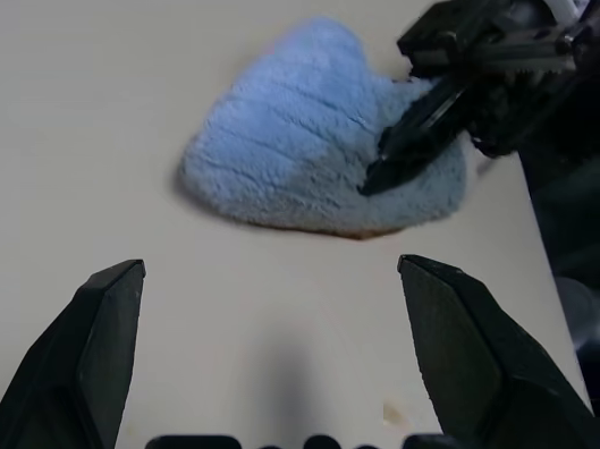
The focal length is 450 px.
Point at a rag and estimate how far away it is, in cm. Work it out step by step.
Location: (279, 157)
Endpoints: (288, 228), (388, 78)
Size in the image = √((388 - 288)² + (228 - 78)²) = 180 px
Real size ≈ 8.9 cm
Depth = focal length · real size / size in the image = 450 · 8.9 / 180 = 22.2 cm
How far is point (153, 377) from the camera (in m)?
0.158
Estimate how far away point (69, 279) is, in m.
0.173
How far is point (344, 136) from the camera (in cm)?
20.7
